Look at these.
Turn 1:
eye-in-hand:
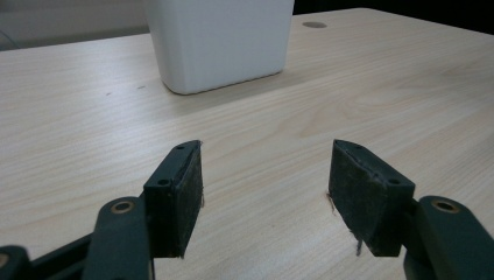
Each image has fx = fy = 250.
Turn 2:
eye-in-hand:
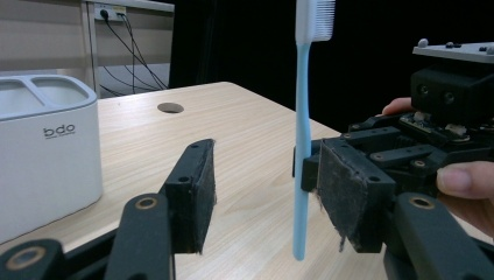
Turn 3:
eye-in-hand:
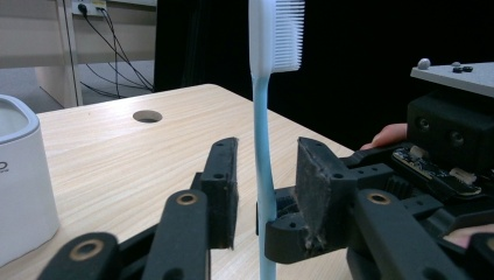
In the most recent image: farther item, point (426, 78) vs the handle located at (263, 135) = point (426, 78)
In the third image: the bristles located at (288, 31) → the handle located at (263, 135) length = 4 cm
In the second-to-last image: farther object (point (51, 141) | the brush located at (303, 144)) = point (51, 141)
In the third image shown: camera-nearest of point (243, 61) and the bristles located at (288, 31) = the bristles located at (288, 31)
